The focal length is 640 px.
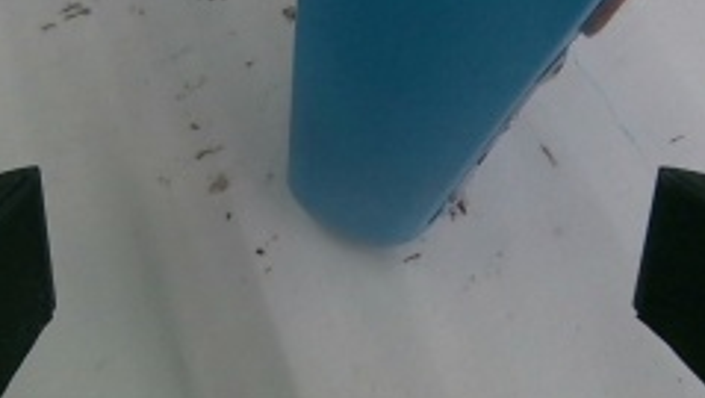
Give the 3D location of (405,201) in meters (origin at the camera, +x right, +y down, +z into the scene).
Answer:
(0.011, 0.000, 0.138)

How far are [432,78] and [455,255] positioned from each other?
0.093 meters

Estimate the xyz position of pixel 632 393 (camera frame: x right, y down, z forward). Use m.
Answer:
(0.070, 0.049, 0.173)

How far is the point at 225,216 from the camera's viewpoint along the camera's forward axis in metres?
0.174

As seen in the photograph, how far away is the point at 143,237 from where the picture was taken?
0.170 meters

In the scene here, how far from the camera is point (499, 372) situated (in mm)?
171

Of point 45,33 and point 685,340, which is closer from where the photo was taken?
point 685,340

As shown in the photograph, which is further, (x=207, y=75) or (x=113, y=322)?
(x=207, y=75)

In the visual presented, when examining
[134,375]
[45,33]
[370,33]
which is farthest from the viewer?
[45,33]

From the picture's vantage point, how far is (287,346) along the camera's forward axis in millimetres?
166

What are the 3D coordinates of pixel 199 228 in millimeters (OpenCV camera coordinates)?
(-42, 8, 173)

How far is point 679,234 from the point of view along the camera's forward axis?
93mm

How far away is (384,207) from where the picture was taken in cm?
14.3

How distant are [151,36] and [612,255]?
5.78 inches

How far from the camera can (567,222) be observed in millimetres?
185

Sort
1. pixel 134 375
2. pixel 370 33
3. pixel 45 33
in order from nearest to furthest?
1. pixel 370 33
2. pixel 134 375
3. pixel 45 33

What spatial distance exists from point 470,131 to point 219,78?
102 mm

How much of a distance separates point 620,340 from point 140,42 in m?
0.159

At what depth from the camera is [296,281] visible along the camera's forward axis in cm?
17.1

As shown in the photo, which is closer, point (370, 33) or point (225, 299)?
point (370, 33)

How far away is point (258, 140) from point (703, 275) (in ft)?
0.397

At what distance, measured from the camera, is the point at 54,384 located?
15.6cm

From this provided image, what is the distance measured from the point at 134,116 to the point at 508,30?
13.0cm
